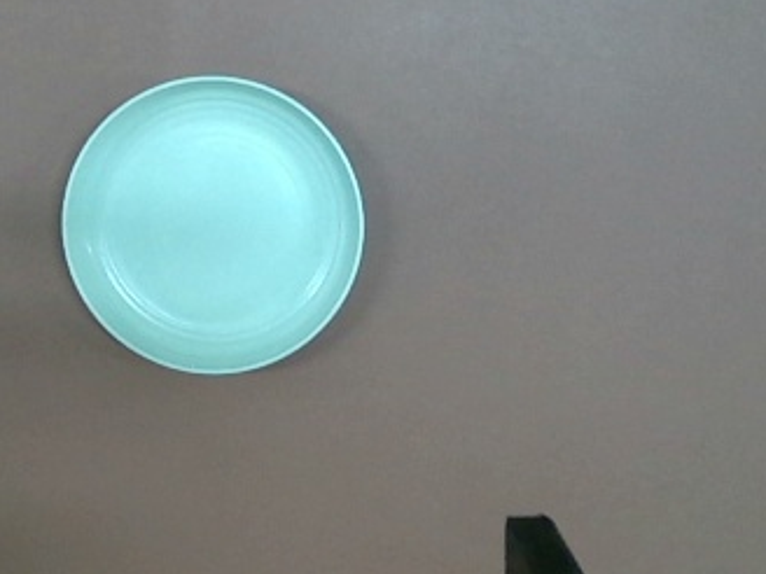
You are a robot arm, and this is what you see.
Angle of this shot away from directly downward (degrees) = 13
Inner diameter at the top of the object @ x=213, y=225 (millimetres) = 184
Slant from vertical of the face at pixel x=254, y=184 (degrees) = 89
